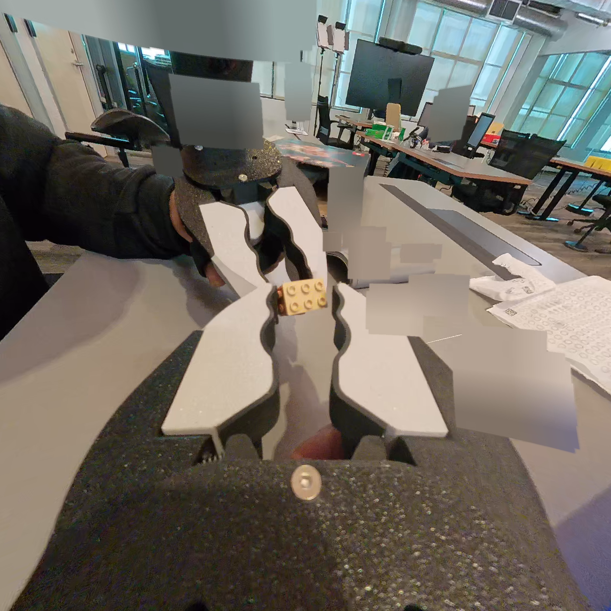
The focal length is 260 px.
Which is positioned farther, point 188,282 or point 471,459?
point 188,282

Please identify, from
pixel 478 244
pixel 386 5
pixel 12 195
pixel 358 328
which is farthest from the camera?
pixel 386 5

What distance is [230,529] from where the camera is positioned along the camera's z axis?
43 mm

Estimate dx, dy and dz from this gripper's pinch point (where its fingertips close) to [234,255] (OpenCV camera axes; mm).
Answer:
(-44, -22, 14)

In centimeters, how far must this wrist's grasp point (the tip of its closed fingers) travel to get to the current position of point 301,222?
5.7

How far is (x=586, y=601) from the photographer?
0.424 feet

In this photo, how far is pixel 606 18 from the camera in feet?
14.13

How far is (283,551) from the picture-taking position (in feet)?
0.14

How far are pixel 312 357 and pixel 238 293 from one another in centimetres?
9.9

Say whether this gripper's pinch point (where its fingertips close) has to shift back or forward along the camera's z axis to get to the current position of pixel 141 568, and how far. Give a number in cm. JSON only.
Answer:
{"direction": "back", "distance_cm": 10.5}

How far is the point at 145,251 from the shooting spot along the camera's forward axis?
0.30 meters

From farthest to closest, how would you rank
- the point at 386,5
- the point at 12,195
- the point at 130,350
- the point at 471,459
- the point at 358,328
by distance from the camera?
1. the point at 386,5
2. the point at 12,195
3. the point at 130,350
4. the point at 358,328
5. the point at 471,459

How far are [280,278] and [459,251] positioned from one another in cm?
33.5

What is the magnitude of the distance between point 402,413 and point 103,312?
0.874 feet

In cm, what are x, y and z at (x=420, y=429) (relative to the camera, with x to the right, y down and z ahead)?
(2.8, 3.1, 6.3)

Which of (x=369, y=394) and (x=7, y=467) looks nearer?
(x=369, y=394)

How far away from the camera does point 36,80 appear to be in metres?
2.15

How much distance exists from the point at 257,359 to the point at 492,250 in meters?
0.54

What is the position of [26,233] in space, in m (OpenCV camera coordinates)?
(-0.307, -0.079, 0.282)

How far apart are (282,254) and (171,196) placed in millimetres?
130

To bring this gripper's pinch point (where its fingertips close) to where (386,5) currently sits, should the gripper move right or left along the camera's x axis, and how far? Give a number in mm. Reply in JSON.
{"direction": "right", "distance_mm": 1555}

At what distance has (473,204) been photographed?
7.717ft

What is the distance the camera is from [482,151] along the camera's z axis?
15.811ft

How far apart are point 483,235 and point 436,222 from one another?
0.09 m

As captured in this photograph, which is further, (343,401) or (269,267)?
(269,267)

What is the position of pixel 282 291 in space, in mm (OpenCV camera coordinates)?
(-11, -7, 127)

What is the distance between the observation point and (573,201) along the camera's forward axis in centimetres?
469.0
